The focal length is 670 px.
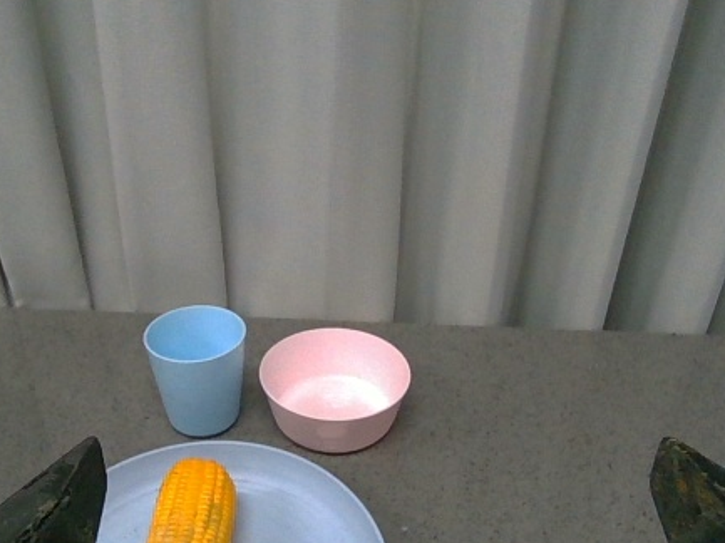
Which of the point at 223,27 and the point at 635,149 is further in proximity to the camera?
the point at 635,149

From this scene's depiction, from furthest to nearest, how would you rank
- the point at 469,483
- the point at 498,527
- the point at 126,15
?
the point at 126,15 > the point at 469,483 > the point at 498,527

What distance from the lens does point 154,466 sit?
0.46 meters

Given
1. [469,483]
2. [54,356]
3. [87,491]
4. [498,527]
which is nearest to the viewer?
[87,491]

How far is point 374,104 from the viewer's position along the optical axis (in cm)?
59.0

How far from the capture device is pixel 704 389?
611 millimetres

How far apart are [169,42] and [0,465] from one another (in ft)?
1.19

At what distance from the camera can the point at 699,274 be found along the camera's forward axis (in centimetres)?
66.9

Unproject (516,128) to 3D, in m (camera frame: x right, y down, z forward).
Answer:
(0.134, -0.125, 0.602)

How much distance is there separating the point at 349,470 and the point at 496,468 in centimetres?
11.2

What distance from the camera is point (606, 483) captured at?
1.635 ft

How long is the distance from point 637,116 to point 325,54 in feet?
0.89

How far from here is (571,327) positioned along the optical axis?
0.70 metres

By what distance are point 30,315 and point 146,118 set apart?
256 millimetres

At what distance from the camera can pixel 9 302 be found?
687 mm

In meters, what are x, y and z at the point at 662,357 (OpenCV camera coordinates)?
(0.285, 0.083, 0.655)

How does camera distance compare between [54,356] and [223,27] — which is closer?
[223,27]

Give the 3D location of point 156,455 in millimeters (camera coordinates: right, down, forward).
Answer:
(-146, 130, 457)

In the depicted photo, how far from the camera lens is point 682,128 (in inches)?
24.70

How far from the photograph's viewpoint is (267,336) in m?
0.66

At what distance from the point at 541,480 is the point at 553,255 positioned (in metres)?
0.26

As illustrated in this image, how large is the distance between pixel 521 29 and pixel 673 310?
32.8 cm

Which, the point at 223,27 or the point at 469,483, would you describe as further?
the point at 223,27
